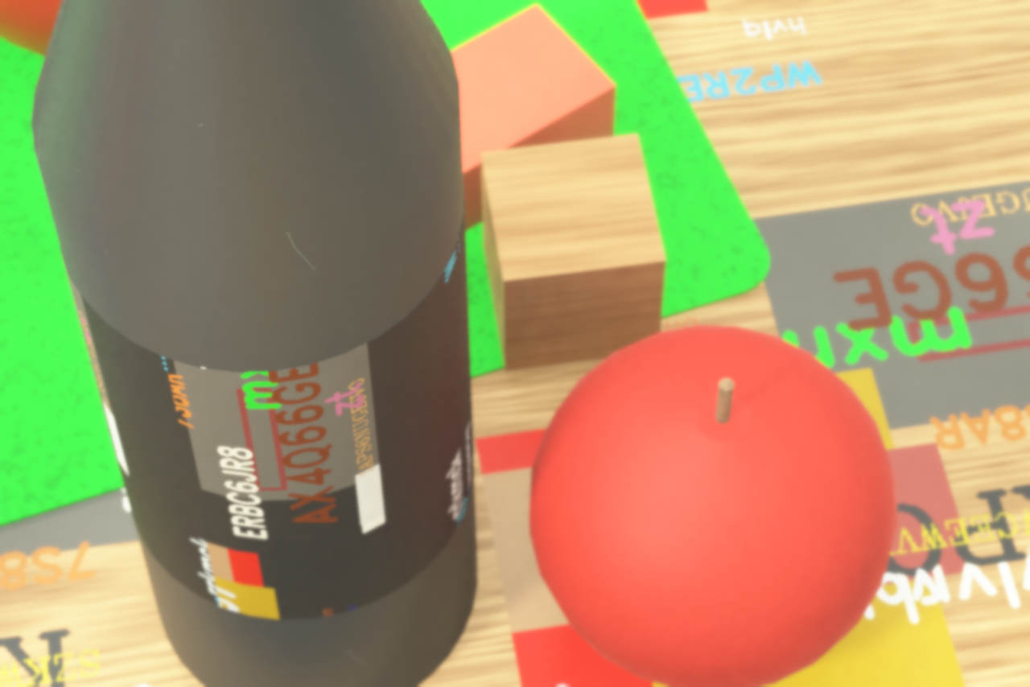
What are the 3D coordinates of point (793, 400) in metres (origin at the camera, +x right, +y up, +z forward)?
(0.047, -0.009, 0.414)

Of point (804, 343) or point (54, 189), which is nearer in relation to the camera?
point (54, 189)

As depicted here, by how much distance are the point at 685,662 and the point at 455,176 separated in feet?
0.352

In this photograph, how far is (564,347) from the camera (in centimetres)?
48.1

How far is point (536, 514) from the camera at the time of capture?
426 mm

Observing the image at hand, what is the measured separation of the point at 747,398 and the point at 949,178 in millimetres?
120

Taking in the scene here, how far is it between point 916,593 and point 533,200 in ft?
0.337

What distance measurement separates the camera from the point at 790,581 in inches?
15.98

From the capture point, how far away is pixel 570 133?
1.647ft

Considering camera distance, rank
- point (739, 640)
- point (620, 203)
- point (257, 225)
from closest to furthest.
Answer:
point (257, 225) < point (739, 640) < point (620, 203)

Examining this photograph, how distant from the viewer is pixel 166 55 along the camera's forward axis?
31.1 centimetres

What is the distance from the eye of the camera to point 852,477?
412 mm

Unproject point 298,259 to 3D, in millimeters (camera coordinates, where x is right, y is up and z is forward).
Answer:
(-29, 11, 329)

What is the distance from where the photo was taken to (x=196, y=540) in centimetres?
39.6

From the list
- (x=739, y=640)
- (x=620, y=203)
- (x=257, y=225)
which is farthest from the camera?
(x=620, y=203)

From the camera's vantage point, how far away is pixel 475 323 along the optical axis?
19.34 inches

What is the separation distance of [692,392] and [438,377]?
0.182 ft

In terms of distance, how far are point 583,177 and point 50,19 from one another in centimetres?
11.1

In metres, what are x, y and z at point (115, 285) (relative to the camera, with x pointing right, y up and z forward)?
(-0.055, 0.008, 0.341)

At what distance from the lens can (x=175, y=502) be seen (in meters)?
0.388

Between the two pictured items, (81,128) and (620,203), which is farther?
(620,203)

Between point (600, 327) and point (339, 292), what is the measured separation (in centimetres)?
14.4

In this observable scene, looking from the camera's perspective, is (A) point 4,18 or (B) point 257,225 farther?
(A) point 4,18
